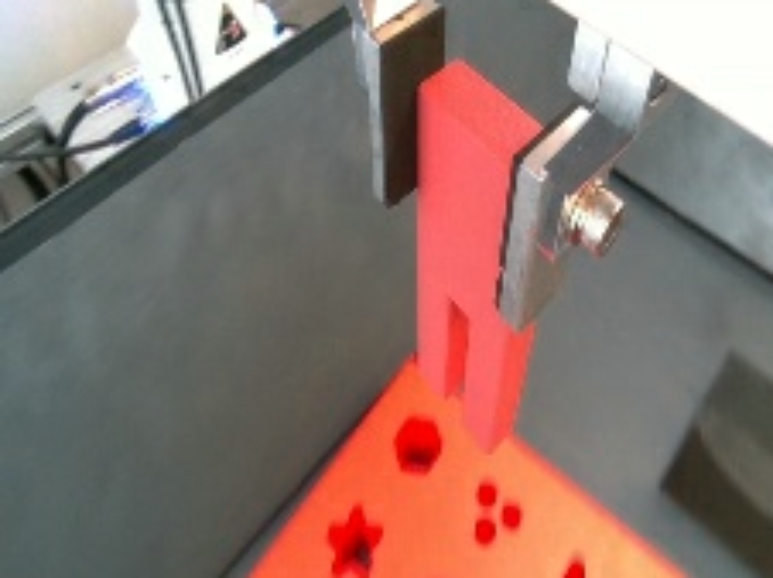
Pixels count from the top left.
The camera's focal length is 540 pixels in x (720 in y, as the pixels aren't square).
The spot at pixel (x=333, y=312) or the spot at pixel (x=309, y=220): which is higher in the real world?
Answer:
the spot at pixel (x=309, y=220)
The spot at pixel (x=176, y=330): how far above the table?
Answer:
10.4 cm
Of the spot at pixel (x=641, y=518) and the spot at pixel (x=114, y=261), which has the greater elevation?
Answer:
the spot at pixel (x=114, y=261)
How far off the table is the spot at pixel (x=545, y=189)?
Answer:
32.6 cm
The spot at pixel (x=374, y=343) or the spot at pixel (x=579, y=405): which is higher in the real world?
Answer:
the spot at pixel (x=374, y=343)
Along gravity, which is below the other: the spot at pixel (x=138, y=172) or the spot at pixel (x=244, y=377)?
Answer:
the spot at pixel (x=244, y=377)
